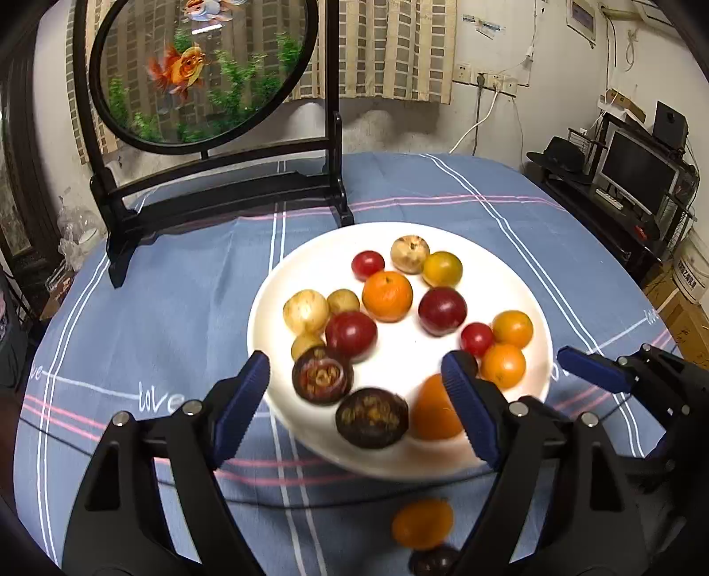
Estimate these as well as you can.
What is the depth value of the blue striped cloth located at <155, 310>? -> 239 mm
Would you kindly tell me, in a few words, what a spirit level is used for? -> Checking whether a surface is level
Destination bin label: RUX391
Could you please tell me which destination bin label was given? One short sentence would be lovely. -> The destination bin label is RUX391.
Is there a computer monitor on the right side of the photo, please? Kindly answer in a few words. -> Yes, there is.
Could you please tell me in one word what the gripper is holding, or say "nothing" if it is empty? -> Nothing
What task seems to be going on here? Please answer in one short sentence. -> The robot seems to be picking up or sorting round, fruit-like items.
